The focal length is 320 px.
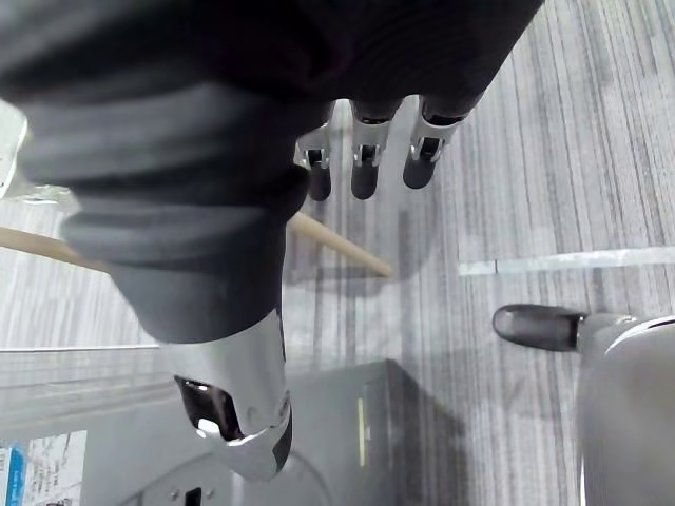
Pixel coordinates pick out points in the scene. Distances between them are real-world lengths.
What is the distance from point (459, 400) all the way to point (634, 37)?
0.688 meters

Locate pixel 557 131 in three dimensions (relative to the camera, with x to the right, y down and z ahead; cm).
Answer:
(39.8, -23.1, 55.6)

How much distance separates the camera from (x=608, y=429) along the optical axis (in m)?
0.181

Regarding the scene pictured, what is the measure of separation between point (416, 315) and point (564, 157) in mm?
371

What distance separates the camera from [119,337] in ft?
3.661

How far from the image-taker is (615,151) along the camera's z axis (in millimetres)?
512

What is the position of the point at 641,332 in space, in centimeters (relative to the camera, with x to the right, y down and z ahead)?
(20.0, 4.5, 20.1)

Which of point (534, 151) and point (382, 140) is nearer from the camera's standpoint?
point (382, 140)

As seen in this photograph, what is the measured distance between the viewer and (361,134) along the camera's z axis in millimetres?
137

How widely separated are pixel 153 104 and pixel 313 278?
2.286 feet

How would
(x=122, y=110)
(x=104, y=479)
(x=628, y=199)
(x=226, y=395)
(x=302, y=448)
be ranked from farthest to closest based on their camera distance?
(x=628, y=199) > (x=302, y=448) > (x=104, y=479) > (x=226, y=395) > (x=122, y=110)

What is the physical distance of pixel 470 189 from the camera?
603 millimetres

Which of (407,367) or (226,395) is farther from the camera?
(407,367)

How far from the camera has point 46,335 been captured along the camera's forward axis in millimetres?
1388

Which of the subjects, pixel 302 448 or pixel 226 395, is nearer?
pixel 226 395

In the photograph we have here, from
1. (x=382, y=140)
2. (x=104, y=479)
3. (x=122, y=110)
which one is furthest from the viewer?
(x=104, y=479)

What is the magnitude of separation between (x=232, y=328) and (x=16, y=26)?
0.053 meters

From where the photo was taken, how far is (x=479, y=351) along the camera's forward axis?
54.5 cm

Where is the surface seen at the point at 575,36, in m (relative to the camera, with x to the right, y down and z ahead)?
(0.448, -0.413, 0.573)

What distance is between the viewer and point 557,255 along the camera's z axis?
0.520 metres

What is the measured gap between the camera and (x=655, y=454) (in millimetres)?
148

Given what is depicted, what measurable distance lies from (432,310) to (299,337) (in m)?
0.307

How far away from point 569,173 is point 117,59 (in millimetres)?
669
